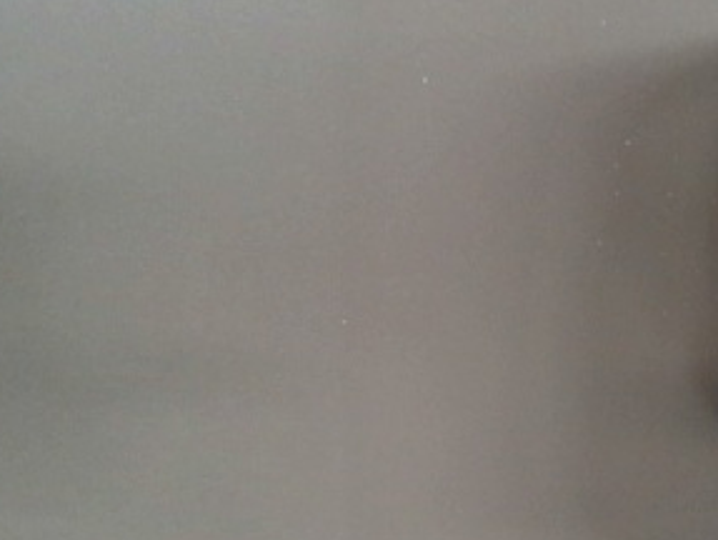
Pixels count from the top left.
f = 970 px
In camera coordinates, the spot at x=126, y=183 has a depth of 52.4 centimeters.
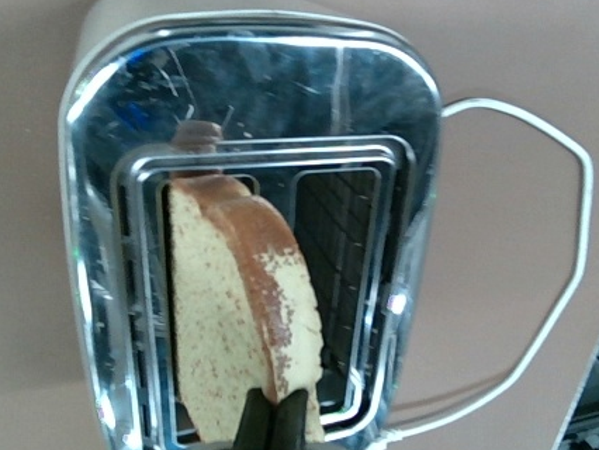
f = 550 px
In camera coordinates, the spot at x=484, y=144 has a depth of 46.0 centimeters.
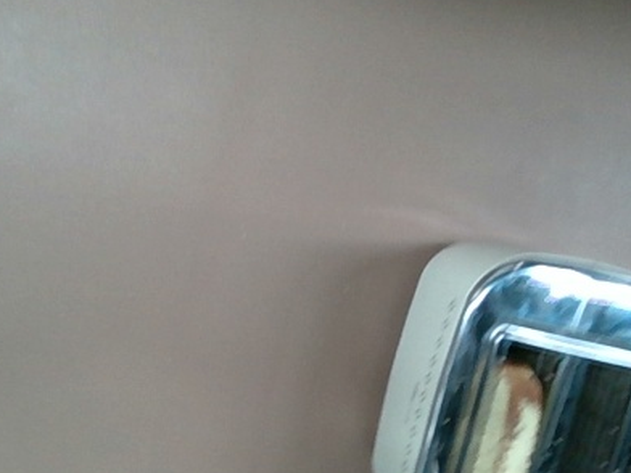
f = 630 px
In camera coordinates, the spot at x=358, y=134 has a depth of 56.2 centimeters.
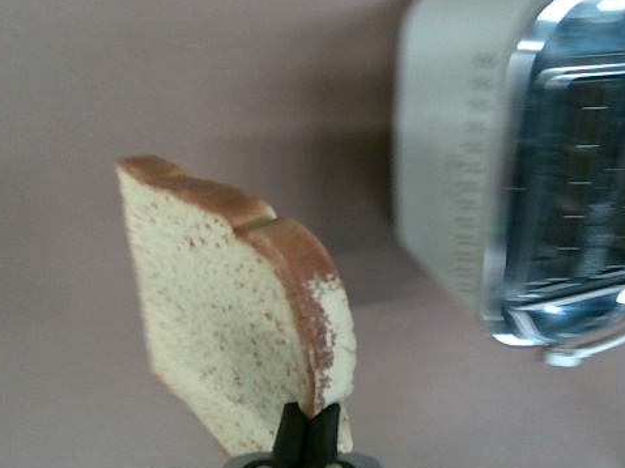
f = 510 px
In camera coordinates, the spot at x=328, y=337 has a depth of 14.7 centimeters.
